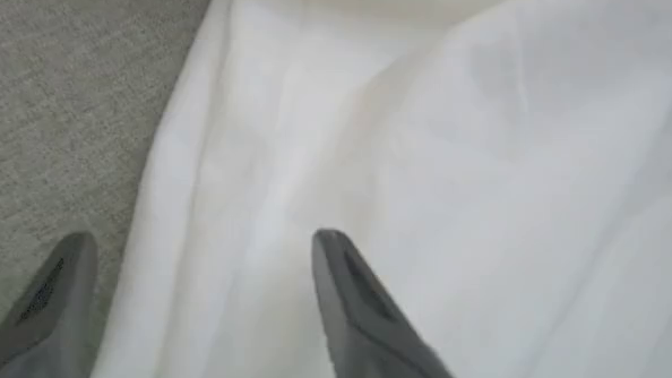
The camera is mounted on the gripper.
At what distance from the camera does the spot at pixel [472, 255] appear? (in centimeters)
15.1 centimeters
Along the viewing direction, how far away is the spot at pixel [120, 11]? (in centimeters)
12.8 centimeters
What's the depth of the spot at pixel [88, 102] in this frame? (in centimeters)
11.8 centimeters
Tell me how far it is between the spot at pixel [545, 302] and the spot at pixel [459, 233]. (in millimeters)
32 millimeters
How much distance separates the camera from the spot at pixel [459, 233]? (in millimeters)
149 millimeters
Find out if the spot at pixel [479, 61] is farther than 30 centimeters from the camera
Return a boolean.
False
